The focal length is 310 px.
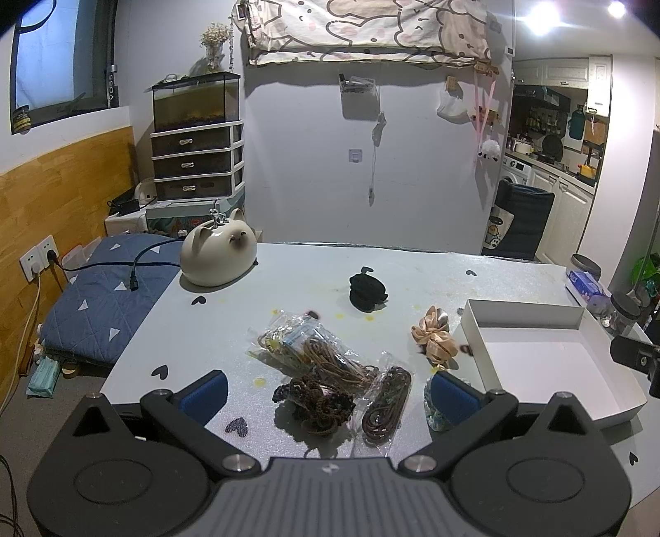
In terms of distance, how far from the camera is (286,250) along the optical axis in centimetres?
72.5

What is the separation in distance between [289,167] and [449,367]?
3.539 ft

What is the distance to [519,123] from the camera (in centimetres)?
258.9

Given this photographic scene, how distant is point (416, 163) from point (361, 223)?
1.213 feet

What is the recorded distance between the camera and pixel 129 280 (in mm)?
767

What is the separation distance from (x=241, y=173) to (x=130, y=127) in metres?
0.621

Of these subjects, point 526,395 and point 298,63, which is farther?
point 298,63

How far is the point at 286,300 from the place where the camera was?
56.4cm

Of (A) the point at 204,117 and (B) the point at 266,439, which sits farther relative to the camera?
(A) the point at 204,117

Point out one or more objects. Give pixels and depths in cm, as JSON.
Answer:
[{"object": "white box", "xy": [520, 316], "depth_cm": 51.2}, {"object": "cream cat-shaped ceramic pot", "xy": [219, 256], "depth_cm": 55.8}, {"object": "peach satin scrunchie", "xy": [435, 337], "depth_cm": 45.5}, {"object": "blue quilted cushion", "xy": [107, 289], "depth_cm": 72.3}, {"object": "dark brown scrunchie", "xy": [318, 403], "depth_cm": 32.1}, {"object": "black scrunchie", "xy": [367, 293], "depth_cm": 55.0}]

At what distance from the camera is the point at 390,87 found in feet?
3.234

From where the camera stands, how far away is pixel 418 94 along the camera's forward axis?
99.4 centimetres

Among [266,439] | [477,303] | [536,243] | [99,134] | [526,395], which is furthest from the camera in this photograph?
[536,243]

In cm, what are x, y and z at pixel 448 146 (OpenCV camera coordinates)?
(50.7, -65.8, 111.6)

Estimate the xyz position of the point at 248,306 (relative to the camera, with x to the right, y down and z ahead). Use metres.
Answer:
(-0.145, 0.008, 0.547)

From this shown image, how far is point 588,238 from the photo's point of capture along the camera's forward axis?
156.5 cm

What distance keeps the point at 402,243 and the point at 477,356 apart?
101.8 centimetres

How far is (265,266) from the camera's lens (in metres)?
0.663
